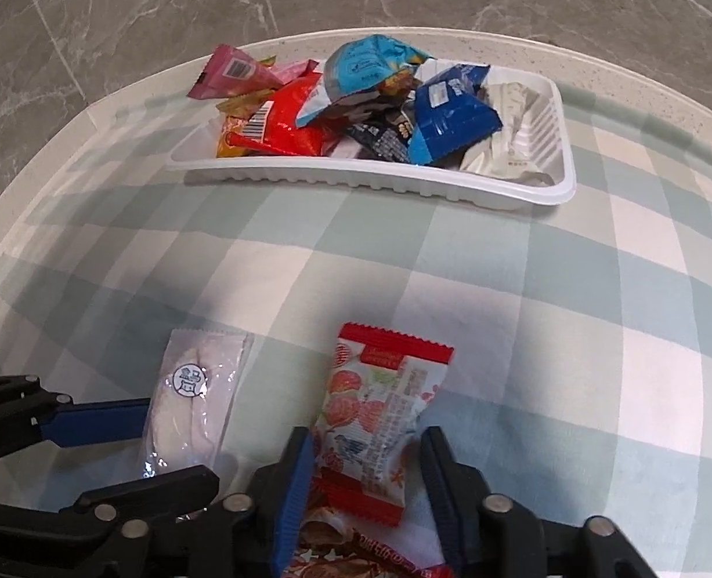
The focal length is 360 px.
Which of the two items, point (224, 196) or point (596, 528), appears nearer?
point (596, 528)

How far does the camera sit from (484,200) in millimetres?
181

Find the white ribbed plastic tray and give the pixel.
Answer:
(376, 179)

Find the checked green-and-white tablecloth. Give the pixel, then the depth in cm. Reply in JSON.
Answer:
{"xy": [568, 304], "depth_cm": 14.6}

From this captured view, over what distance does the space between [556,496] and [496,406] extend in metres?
0.044

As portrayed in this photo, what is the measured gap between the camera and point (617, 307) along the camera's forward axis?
0.140m

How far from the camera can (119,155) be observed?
1.185 feet

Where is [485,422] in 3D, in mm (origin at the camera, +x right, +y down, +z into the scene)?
(50, 50, 122)

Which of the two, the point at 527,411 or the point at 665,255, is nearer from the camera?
the point at 527,411

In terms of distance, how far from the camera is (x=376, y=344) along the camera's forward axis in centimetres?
13.1

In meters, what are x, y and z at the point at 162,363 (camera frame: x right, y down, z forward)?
(-0.102, 0.036, 0.163)

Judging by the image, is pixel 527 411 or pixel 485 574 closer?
pixel 485 574

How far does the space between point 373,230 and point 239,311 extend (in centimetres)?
8.2

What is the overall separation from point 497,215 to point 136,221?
26.5cm

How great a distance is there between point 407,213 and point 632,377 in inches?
5.64

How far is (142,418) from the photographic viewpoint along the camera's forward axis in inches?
5.21

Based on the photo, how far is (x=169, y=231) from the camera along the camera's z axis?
228mm

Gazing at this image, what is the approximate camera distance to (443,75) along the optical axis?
0.203m

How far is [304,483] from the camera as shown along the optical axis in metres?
0.091
